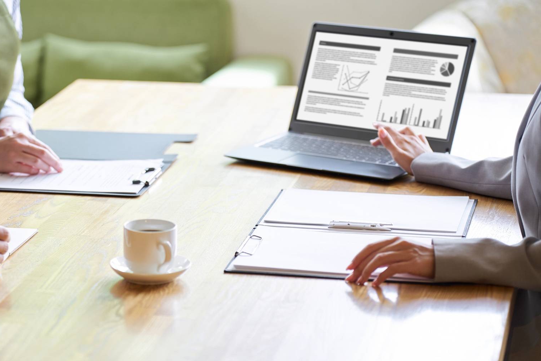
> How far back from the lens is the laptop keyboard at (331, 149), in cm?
199 cm
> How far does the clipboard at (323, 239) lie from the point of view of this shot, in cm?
160 cm
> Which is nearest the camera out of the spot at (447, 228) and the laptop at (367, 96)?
the spot at (447, 228)
